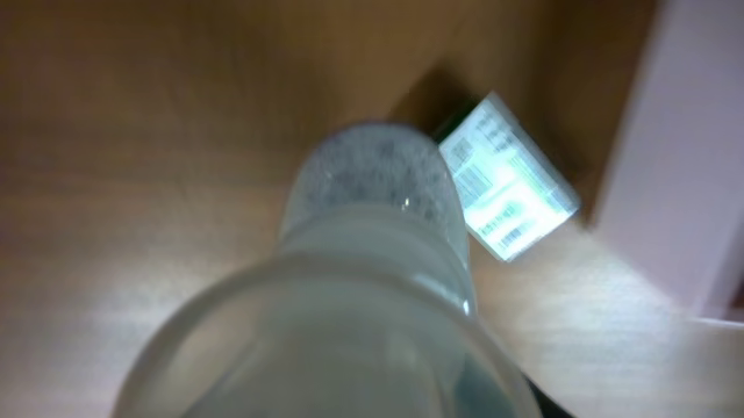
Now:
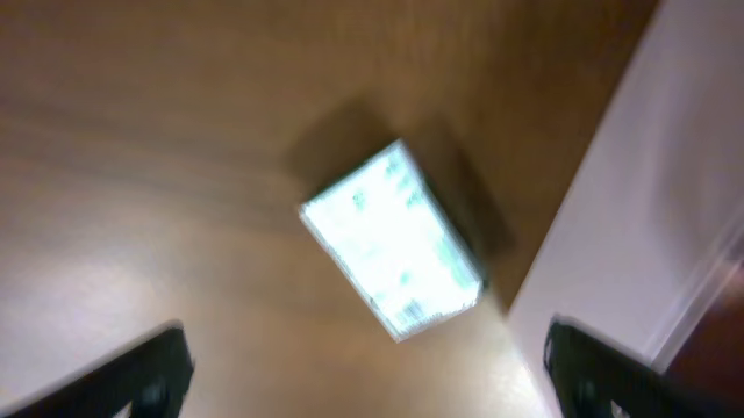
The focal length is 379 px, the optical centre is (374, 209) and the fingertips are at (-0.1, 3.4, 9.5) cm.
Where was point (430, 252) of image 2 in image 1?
[526, 185]
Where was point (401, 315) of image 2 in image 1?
[504, 241]
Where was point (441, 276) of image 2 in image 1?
[537, 202]
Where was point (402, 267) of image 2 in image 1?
[503, 201]
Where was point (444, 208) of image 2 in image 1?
[537, 144]
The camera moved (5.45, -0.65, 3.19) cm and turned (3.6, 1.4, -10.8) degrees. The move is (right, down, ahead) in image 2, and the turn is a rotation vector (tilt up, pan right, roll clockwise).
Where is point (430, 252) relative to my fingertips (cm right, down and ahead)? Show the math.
Same point in image 1: (526, 185)
Lens distortion: small
Corrected for the turn = (526, 185) rotated by (-3.6, -1.4, 10.8) degrees = (515, 237)
Shift in x = 515 - 430 = 85 px
Pixels from centre = 515 - 374 = 141 px
Depth = (focal length · move right - pixels from centre · move ahead) / shift = (379 · 5.45 - 141 · 3.19) / 85 = (2065.55 - 449.79) / 85 = 1615.76 / 85 = 19.0 cm
Right of the camera = (x - centre x) · depth / focal length = (430 - 374) · 19.0 / 379 = 2.8 cm
Down from the camera = (y - centre y) · depth / focal length = (252 - 209) · 19.0 / 379 = 2.2 cm
Offset = (right, down, depth) - fingertips = (2.8, 2.2, 19.0) - (-0.1, 3.4, 9.5) = (2.9, -1.2, 9.5) cm
Between the fingers? no
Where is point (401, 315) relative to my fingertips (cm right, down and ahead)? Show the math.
Same point in image 1: (504, 241)
Lens distortion: small
Corrected for the turn = (504, 241) rotated by (-3.6, -1.4, 10.8) degrees = (484, 288)
Shift in x = 484 - 401 = 83 px
Pixels from centre = 484 - 374 = 110 px
Depth = (focal length · move right - pixels from centre · move ahead) / shift = (379 · 5.45 - 110 · 3.19) / 83 = (2065.55 - 350.9) / 83 = 1714.65 / 83 = 20.7 cm
Right of the camera = (x - centre x) · depth / focal length = (401 - 374) · 20.7 / 379 = 1.5 cm
Down from the camera = (y - centre y) · depth / focal length = (315 - 209) · 20.7 / 379 = 5.8 cm
Offset = (right, down, depth) - fingertips = (1.5, 5.8, 20.7) - (-0.1, 3.4, 9.5) = (1.6, 2.4, 11.2) cm
Between the fingers? no
